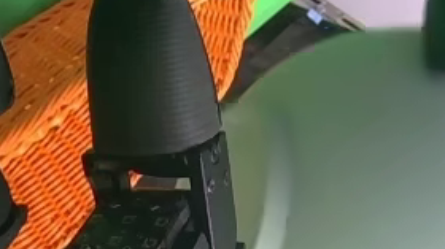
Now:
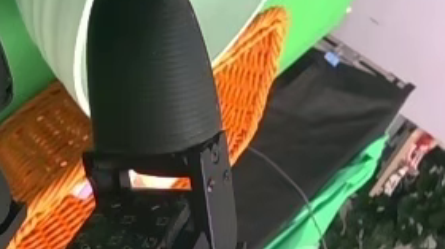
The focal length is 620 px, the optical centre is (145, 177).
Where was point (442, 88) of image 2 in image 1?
hidden
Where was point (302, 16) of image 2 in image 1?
out of view
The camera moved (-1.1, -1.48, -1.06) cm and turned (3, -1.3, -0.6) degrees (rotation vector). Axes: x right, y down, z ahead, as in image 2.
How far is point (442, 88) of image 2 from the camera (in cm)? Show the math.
Match in image 1: hidden, so can't triangulate
Estimated depth ≈ 249.8 cm
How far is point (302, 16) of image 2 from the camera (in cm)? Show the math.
Match in image 1: out of view, so can't triangulate
Estimated depth ≈ 74.4 cm
